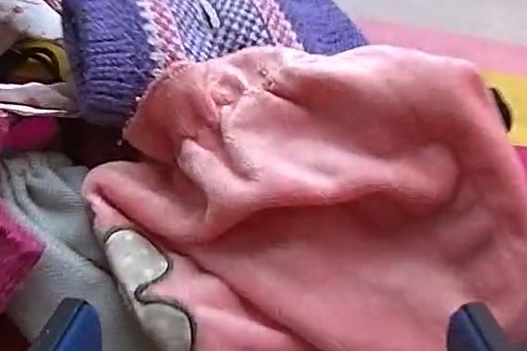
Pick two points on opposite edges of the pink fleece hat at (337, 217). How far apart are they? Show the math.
True span ≈ 11.4 cm
Opposite edges: (164, 303), (506, 135)
Span in pixels = √((506 - 164)² + (303 - 135)²) = 381 px
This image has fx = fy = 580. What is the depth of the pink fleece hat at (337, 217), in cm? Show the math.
Distance = focal length × true span / span in pixels = 580 × 11.4 / 381 = 17.4 cm
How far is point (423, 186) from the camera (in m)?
0.167
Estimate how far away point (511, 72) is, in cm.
26.3
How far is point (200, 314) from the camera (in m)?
0.158
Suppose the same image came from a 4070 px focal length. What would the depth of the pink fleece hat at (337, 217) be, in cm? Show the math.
Distance = focal length × true span / span in pixels = 4070 × 11.4 / 381 = 121.8 cm
